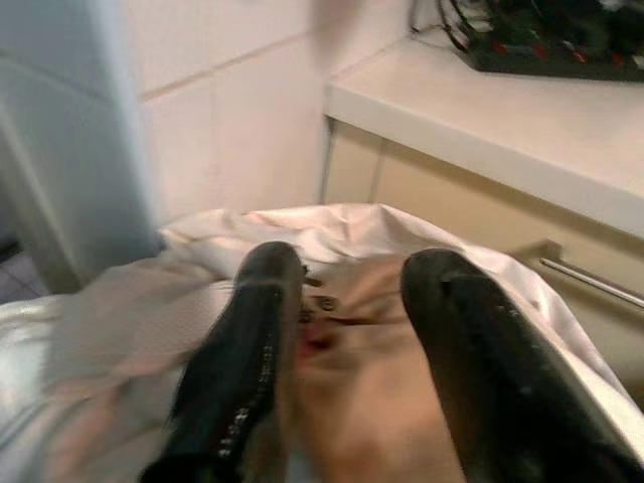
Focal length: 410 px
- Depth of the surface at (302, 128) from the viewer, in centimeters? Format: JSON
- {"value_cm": 40}
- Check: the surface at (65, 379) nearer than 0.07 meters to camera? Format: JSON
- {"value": false}
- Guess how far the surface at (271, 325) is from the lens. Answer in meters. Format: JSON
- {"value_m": 0.07}
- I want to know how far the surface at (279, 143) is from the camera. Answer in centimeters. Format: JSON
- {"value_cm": 37}
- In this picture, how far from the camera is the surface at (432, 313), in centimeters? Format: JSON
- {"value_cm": 8}
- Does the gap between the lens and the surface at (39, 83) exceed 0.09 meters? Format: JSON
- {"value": true}
